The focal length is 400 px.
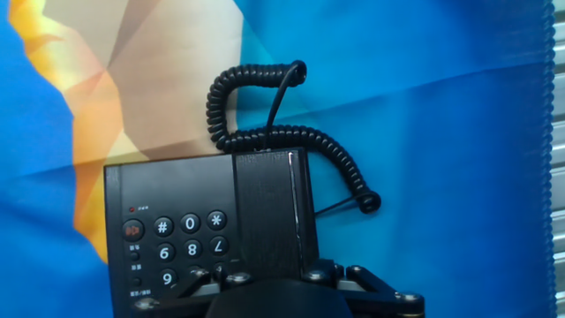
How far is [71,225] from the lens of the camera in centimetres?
30.1

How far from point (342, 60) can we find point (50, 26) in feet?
0.671

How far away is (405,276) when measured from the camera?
334 mm

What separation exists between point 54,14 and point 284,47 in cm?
15.8

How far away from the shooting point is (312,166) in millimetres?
308

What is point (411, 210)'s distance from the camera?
1.053 feet

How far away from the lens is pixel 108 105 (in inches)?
11.30

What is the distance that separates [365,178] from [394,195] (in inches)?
1.10

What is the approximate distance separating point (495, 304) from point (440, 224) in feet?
0.305

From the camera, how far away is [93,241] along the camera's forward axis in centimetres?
30.5

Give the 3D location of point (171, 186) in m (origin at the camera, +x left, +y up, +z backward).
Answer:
(0.082, -0.023, -0.289)

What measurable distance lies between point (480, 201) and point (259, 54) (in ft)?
0.687

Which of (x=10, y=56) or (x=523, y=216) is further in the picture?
(x=523, y=216)

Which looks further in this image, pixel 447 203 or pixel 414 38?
pixel 447 203

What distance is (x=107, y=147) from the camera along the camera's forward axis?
0.293m

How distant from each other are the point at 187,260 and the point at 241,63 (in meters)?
0.147

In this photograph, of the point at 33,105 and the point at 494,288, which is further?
the point at 494,288

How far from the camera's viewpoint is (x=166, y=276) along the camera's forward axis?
0.287m

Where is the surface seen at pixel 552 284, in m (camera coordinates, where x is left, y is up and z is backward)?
(-0.225, -0.109, -0.337)

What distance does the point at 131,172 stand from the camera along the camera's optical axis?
0.289 meters

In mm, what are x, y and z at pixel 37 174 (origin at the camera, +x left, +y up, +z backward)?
(180, -14, -292)
